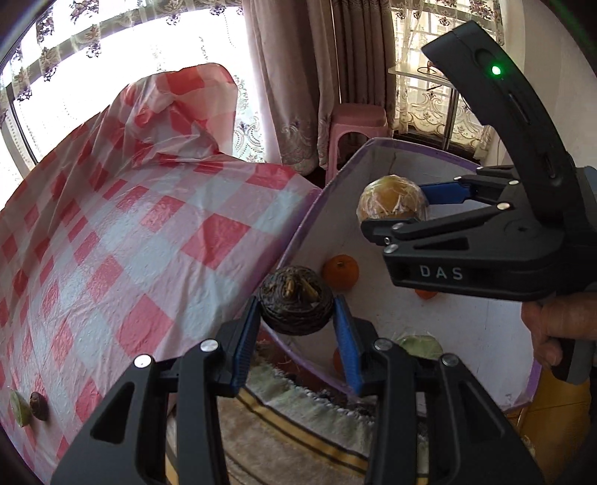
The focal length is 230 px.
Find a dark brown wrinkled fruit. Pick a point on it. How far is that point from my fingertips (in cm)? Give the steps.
Where the fingertips would meet: pixel (297, 305), depth ≈ 13.1 cm
Dark brown wrinkled fruit: pixel (296, 303), depth ≈ 10.8 cm
Ahead = object depth - fingertip depth = 10.8 - 13.1 = -2.3 cm
Right of the fingertips ≈ 0.0 cm
Down from the fingertips ≈ -0.7 cm
Straight-line distance = √(ahead² + right² + down²) = √((-2.3)² + 0.0² + (-0.7)²) = 2.4 cm
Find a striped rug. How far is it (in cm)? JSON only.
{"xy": [299, 429], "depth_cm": 11.0}
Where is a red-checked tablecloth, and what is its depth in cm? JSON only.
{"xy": [130, 231], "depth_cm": 24.2}
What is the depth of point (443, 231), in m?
0.090
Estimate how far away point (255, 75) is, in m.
0.806
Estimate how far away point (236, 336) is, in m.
0.084
